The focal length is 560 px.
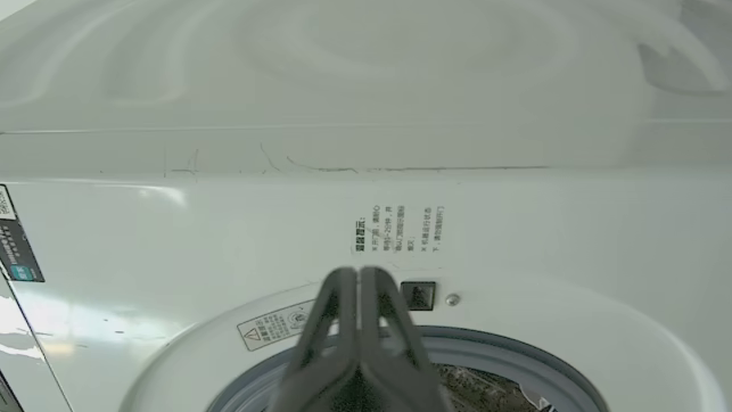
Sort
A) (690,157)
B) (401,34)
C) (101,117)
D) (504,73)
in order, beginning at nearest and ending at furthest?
(690,157)
(101,117)
(504,73)
(401,34)

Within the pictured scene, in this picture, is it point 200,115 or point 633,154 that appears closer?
point 633,154

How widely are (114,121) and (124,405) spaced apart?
202mm

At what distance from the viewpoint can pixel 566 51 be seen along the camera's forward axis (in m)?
0.45

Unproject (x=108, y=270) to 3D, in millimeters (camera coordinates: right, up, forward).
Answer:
(-147, -37, 314)

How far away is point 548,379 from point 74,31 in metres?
0.48

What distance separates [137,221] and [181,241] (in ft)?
0.08

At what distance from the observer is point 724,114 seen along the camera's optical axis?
1.126 ft

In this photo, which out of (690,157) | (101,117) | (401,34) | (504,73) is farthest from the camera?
(401,34)

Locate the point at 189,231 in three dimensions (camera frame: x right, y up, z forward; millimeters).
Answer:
(-96, -14, 300)

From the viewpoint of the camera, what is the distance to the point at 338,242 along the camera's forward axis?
0.31m

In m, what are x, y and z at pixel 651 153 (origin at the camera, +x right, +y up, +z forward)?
(0.149, 0.028, 0.300)

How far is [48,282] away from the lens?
320 mm

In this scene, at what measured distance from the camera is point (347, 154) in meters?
0.30

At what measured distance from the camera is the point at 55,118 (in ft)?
1.10

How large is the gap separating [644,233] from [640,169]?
4.0 centimetres

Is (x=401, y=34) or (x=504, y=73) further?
(x=401, y=34)

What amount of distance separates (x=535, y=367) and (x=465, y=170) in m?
0.18

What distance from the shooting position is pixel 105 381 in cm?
36.8

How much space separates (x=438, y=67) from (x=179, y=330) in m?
0.26

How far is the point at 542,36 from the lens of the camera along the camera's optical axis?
19.00 inches

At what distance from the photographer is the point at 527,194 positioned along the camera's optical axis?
0.29m

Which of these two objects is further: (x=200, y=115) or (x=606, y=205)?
(x=200, y=115)
